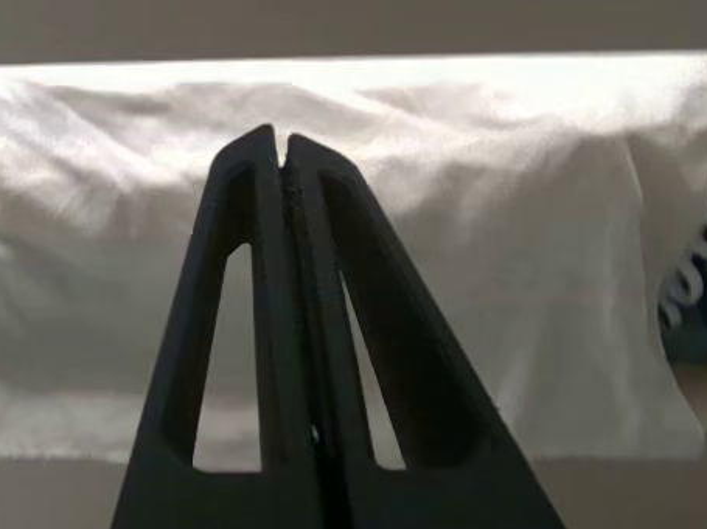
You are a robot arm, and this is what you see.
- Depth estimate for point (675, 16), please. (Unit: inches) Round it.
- 22 inches
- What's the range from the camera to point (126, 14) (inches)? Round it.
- 21 inches
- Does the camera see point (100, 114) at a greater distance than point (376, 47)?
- yes
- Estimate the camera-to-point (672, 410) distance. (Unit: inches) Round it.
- 35 inches
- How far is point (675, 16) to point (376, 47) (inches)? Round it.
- 6 inches
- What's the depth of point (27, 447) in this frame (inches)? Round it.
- 33 inches
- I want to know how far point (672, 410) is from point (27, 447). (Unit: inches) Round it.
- 21 inches
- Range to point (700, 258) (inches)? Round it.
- 36 inches
